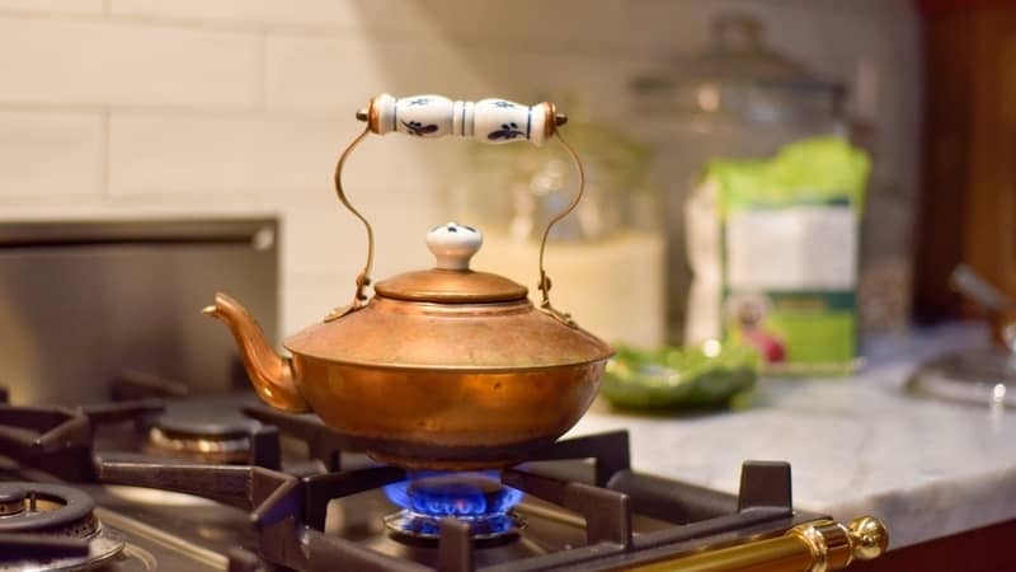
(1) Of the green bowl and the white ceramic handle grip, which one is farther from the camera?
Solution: The green bowl.
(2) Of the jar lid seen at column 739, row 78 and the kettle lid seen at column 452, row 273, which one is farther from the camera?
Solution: The jar lid.
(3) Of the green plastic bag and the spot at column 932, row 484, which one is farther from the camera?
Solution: The green plastic bag.
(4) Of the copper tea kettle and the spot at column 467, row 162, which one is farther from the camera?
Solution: The spot at column 467, row 162.
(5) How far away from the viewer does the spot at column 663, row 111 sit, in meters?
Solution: 2.13m.
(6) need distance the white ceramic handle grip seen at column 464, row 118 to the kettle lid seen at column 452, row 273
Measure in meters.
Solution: 0.10m.
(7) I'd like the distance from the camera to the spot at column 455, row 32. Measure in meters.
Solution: 1.98m.
